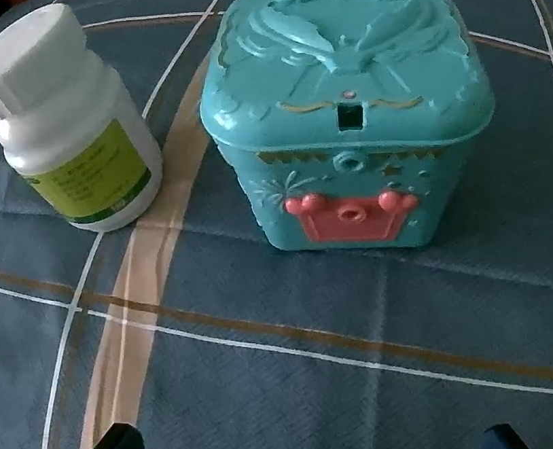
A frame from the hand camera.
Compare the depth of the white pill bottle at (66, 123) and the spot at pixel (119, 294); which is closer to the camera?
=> white pill bottle at (66, 123)
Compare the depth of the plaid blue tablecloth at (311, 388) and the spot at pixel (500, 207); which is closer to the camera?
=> plaid blue tablecloth at (311, 388)
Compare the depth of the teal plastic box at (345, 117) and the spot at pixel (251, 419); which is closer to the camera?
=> teal plastic box at (345, 117)
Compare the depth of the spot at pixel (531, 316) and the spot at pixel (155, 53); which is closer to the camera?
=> spot at pixel (531, 316)
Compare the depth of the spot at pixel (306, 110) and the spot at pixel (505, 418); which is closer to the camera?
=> spot at pixel (306, 110)
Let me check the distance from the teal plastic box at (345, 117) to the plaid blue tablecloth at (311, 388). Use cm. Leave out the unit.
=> 9.7
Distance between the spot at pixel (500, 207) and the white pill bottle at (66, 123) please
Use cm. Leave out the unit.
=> 18.3
